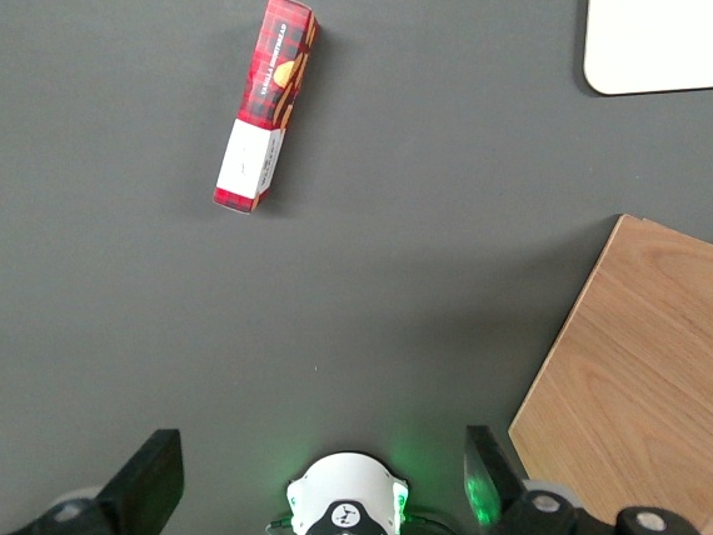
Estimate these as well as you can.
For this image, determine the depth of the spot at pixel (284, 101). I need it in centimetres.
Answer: Roughly 51.0 centimetres
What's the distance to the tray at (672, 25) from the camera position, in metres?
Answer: Roughly 0.550 metres
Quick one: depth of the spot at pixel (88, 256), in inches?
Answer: Roughly 25.0 inches
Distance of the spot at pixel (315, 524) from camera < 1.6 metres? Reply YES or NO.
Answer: YES
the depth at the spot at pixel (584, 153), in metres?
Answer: Roughly 0.598 metres
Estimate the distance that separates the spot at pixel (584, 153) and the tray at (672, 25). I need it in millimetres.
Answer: Roughly 160 millimetres
